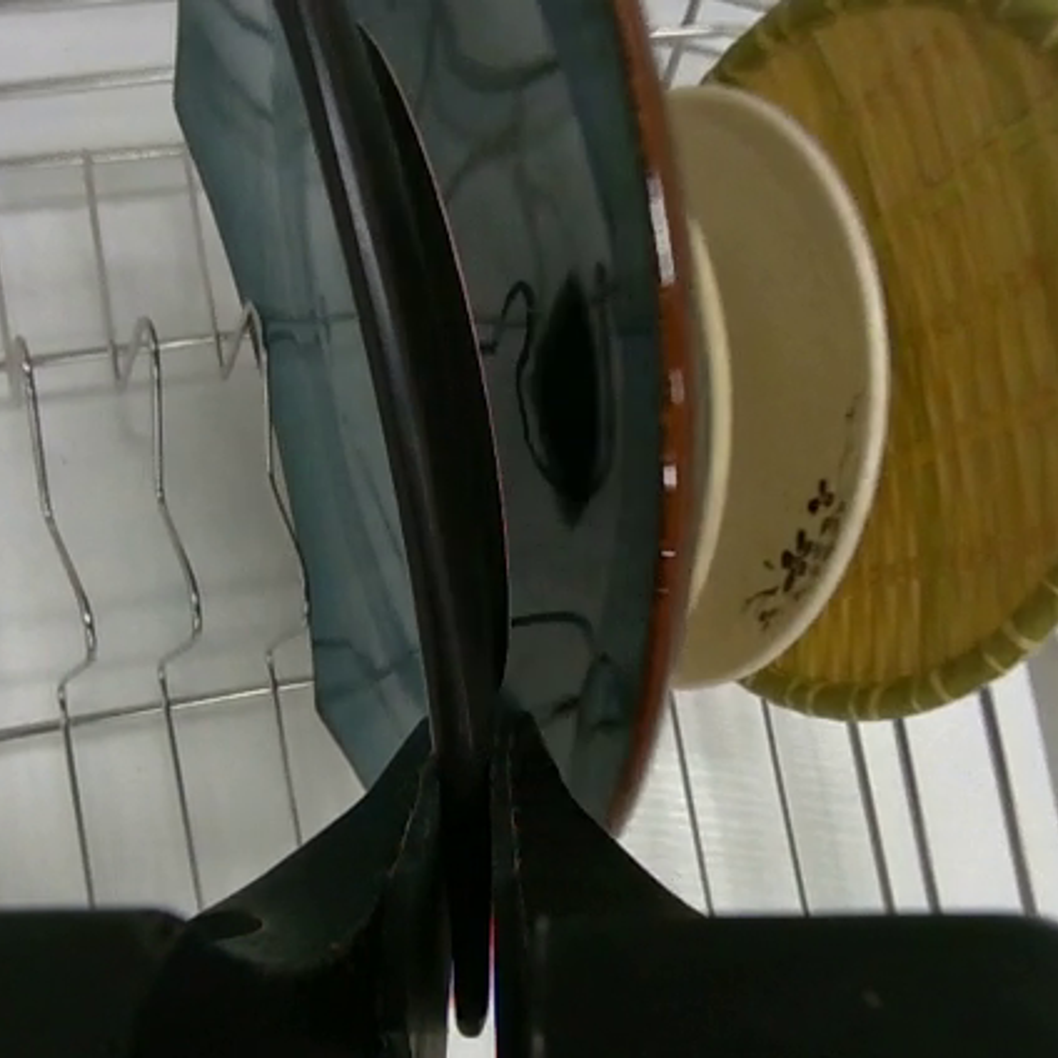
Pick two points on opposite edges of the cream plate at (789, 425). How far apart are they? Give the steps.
True size ≈ 11.5 cm
Edges: (776, 107), (783, 649)
Apparent size = √((783 − 776)² + (649 − 107)²) = 542 px
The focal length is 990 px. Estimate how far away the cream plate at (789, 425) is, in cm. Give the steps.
Distance = focal length × true size / apparent size = 990 × 11.5 / 542 = 21.0 cm
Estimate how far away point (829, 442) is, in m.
0.200
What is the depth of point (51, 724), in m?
0.299
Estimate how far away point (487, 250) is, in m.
0.139
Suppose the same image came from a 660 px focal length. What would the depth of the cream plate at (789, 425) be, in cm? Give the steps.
Distance = focal length × true size / apparent size = 660 × 11.5 / 542 = 14.0 cm
